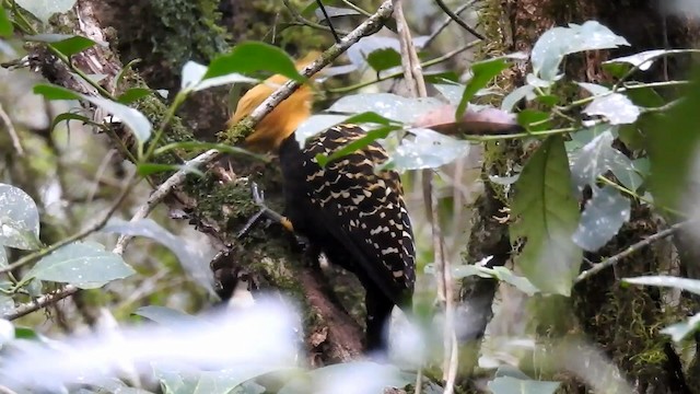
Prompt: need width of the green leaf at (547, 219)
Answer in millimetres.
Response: ~51 millimetres

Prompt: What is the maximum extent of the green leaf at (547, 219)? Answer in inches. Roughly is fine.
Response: ~5 inches

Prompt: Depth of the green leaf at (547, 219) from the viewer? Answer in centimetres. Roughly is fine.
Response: ~96 centimetres

